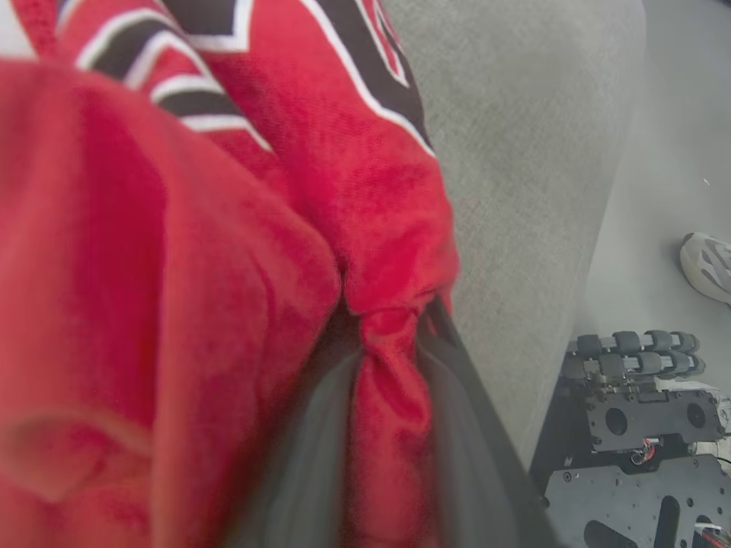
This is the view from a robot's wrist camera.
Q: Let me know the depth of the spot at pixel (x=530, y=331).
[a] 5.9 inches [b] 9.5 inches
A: [a]
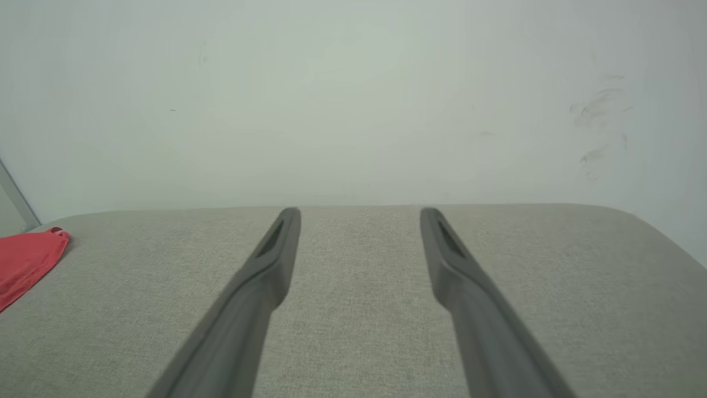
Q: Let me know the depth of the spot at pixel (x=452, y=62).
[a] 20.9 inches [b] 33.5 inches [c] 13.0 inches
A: [a]
